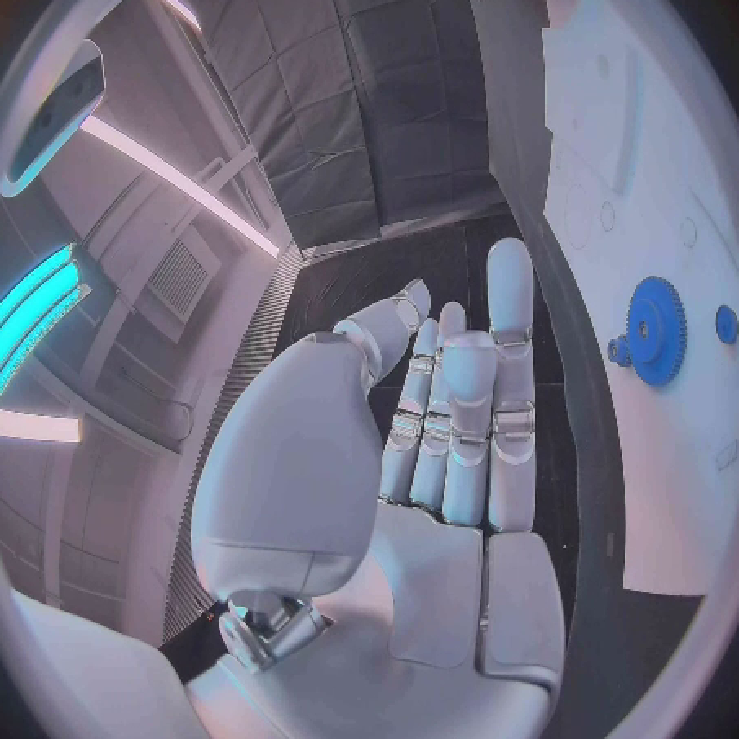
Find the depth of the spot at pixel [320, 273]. Approx. 1.37 m.
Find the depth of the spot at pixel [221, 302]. Approx. 1.82 m.
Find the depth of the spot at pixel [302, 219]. Approx. 1.29 m.
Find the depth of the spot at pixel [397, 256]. Approx. 1.14 m.
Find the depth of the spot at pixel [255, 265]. Approx. 2.03 m.
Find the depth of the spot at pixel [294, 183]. Approx. 1.09 m.
